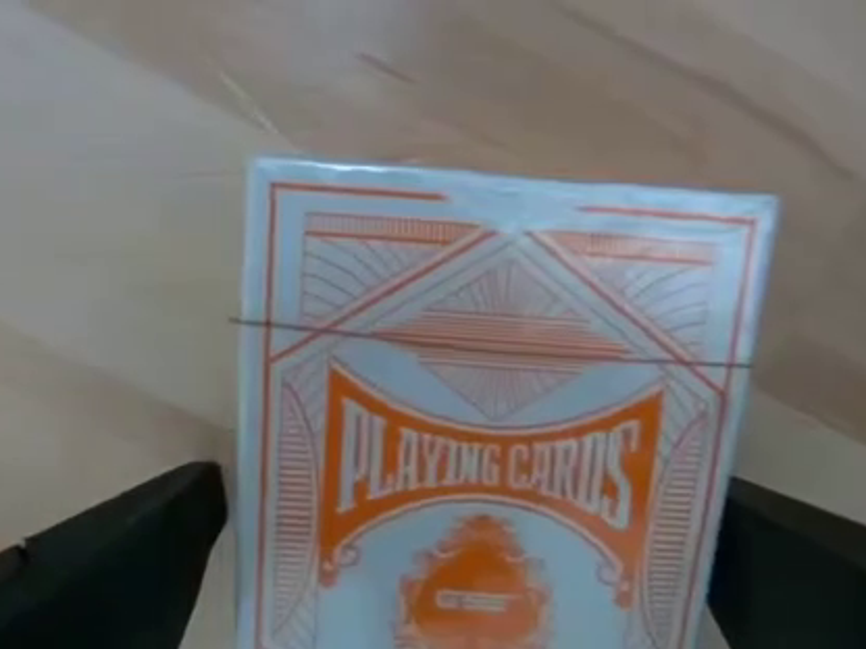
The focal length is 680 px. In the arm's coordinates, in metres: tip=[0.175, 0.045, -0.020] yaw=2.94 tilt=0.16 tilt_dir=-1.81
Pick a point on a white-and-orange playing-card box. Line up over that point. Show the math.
White-and-orange playing-card box: at (500, 323)
Where the gripper would land: (453, 491)
Error right in the picture ≈ 0.003 m
Error up in the picture ≈ 0.030 m
Picture right, in the arm's axes = (cos(yaw), sin(yaw)) = (cos(2.94), sin(2.94)) = (-0.980, 0.200)
Picture up, in the arm's axes = (-sin(yaw), cos(yaw)) = (-0.200, -0.980)
Move = error right × picture right + error up × picture up = 0.003 × (-0.980, 0.200) + 0.030 × (-0.200, -0.980) = (-0.009, -0.029) m
Target = tip + move = (0.175, 0.045) + (-0.009, -0.029) = (0.166, 0.016) m
Distance to move = √((-0.009)² + (-0.029)²) = 0.030 m
Lined up before the move (within 0.02 m)? 0.030 ≥ 0.02, so no
